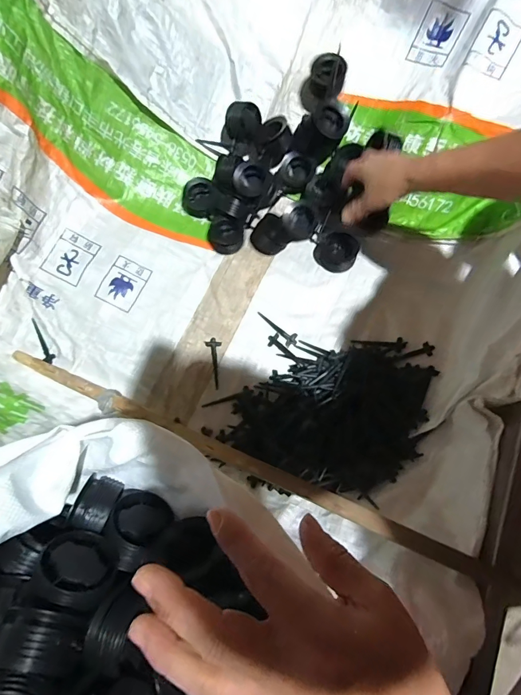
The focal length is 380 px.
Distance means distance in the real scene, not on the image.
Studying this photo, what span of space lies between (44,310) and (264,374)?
1.185 ft

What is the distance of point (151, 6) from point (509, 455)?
77.3 centimetres

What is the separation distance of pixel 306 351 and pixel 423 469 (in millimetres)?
230

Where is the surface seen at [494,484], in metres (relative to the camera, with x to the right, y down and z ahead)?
(0.265, 0.155, 0.427)

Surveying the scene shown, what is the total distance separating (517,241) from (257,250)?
0.371 metres

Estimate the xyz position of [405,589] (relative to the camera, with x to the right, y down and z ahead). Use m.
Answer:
(0.146, 0.246, 0.382)

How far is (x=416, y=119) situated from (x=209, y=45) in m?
0.348

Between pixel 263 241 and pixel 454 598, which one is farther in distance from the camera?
pixel 263 241

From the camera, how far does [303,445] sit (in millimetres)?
540

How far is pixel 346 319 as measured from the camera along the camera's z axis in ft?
1.959

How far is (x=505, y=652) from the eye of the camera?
1.880 feet

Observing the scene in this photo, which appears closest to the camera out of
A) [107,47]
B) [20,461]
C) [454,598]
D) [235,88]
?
[20,461]

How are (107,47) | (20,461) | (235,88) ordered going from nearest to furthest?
(20,461) → (107,47) → (235,88)

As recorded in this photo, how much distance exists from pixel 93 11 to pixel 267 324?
0.506 metres

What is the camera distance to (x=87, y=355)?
594 millimetres

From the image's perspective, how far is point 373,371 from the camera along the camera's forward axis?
1.851ft

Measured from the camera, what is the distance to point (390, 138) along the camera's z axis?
1.806 ft

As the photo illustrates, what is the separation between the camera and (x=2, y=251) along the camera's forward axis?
552 millimetres

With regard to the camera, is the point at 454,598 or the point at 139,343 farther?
the point at 139,343

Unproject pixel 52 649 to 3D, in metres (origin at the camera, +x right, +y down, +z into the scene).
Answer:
(-0.138, 0.201, 0.251)

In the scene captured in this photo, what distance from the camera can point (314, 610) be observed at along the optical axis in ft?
0.580

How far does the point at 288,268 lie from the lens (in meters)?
0.624

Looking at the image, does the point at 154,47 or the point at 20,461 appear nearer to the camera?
the point at 20,461
